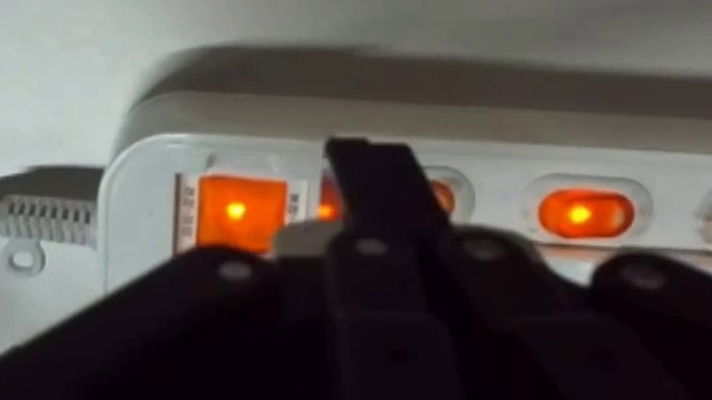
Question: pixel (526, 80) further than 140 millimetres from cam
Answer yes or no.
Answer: yes

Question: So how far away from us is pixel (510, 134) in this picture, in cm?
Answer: 24.7

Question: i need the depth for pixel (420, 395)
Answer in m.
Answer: 0.096

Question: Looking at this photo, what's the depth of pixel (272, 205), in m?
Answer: 0.242

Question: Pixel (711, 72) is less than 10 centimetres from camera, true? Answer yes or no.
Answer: no

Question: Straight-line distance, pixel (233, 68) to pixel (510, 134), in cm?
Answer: 7.5

